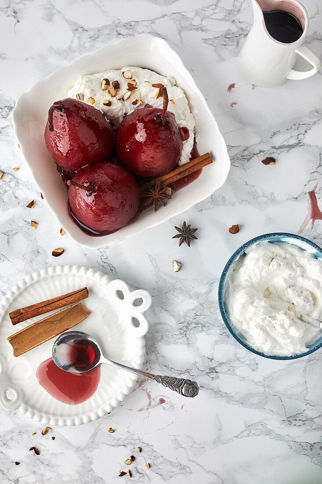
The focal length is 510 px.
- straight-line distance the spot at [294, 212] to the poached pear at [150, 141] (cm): 18.8
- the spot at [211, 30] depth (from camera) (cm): 52.6
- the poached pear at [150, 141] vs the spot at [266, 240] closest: poached pear at [150, 141]
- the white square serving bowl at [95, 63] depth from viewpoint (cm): 48.0
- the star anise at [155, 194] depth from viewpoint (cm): 48.3
